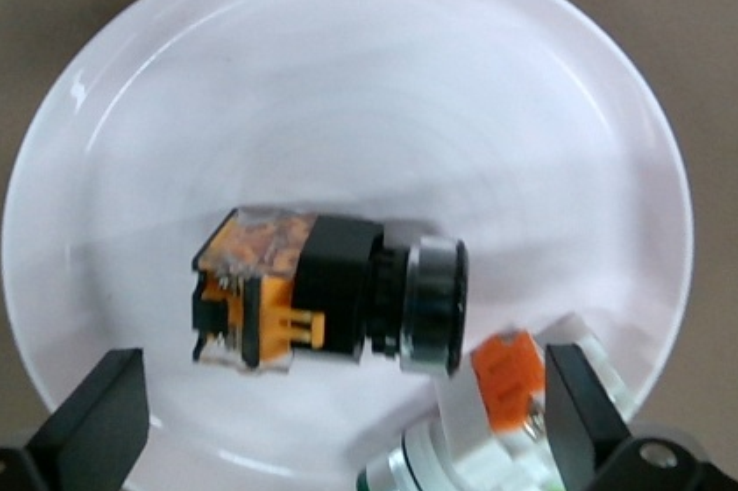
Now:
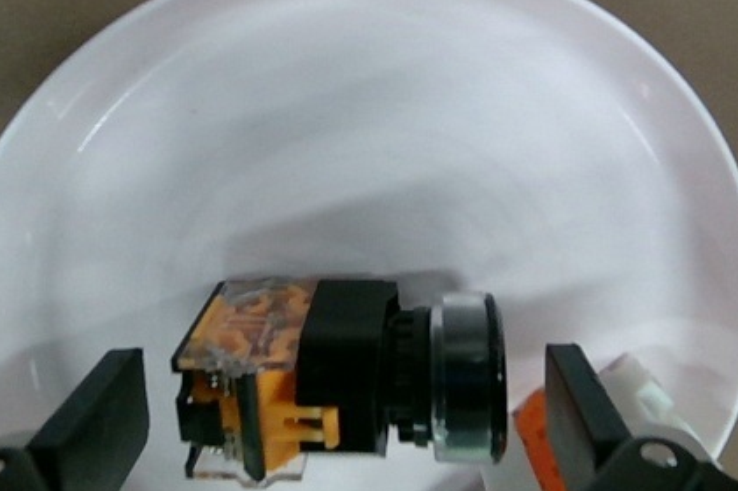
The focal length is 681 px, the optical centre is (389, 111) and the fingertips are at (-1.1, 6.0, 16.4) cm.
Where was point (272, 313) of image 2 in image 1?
[277, 236]
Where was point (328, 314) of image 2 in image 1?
[324, 242]
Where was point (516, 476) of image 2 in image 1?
[466, 399]
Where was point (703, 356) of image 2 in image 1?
[636, 320]
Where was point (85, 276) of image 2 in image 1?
[120, 193]
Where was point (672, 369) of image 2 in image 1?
[609, 327]
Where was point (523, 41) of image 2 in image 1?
[513, 31]
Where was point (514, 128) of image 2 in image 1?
[498, 105]
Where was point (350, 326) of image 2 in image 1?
[342, 253]
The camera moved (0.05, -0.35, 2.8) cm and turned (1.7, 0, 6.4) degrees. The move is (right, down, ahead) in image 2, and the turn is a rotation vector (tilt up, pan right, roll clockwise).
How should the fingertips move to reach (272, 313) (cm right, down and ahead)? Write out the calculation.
Same point in image 1: (277, 236)
Lens distortion: small
Corrected for the turn = (277, 236) rotated by (-1.7, 0, -6.4) degrees = (292, 269)
Disparity in y = 269 - 313 = -44 px
Pixels from centre = 269 - 111 = 158 px
Depth = (focal length * move down - pixels from centre * move ahead) / disparity = (681 * (-0.35) - 158 * 2.8) / (-44) = (-238.35 - 442.4) / (-44) = -680.75 / (-44) = 15.5 cm
Right of the camera = (x - centre x) * depth / focal length = (272 - 389) * 15.5 / 681 = -2.7 cm
Down from the camera = (y - centre y) * depth / focal length = (313 - 111) * 15.5 / 681 = 4.6 cm
From the fingertips = (right, down, depth) - fingertips = (-2.7, 4.6, 15.5) - (-1.1, 6.0, 16.4) = (-1.6, -1.4, -0.9) cm
Between the fingers? maybe
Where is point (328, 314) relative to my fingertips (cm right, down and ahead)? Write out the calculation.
Same point in image 1: (324, 242)
Lens distortion: small
Corrected for the turn = (324, 242) rotated by (-1.7, 0, -6.4) degrees = (340, 270)
Disparity in y = 270 - 314 = -44 px
Pixels from centre = 270 - 111 = 159 px
Depth = (focal length * move down - pixels from centre * move ahead) / disparity = (681 * (-0.35) - 159 * 2.8) / (-44) = (-238.35 - 445.2) / (-44) = -683.55 / (-44) = 15.5 cm
Right of the camera = (x - centre x) * depth / focal length = (328 - 389) * 15.5 / 681 = -1.4 cm
Down from the camera = (y - centre y) * depth / focal length = (314 - 111) * 15.5 / 681 = 4.6 cm
From the fingertips = (right, down, depth) - fingertips = (-1.4, 4.6, 15.5) - (-1.1, 6.0, 16.4) = (-0.3, -1.4, -0.9) cm
Between the fingers? maybe
